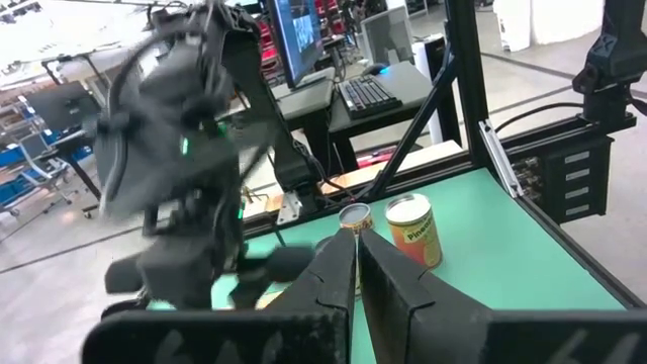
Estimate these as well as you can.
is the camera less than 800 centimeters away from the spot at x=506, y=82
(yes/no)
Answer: yes
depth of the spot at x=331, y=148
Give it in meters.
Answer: around 1.040 meters
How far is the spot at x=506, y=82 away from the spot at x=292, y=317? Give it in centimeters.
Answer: around 387.3 centimeters
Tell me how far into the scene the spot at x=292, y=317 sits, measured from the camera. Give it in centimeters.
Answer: around 3.5 centimeters
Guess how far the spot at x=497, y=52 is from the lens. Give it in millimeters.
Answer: around 4178 millimeters
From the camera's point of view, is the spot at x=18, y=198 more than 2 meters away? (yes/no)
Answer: yes
